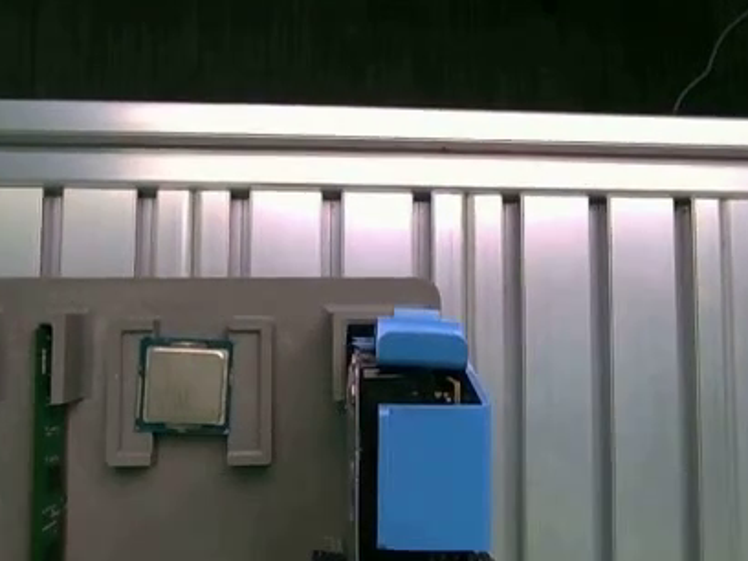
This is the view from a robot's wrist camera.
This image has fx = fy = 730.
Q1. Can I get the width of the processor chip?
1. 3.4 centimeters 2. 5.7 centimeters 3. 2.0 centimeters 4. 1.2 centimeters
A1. 1

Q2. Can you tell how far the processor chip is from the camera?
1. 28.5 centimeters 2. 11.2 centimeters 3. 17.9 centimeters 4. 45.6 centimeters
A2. 1

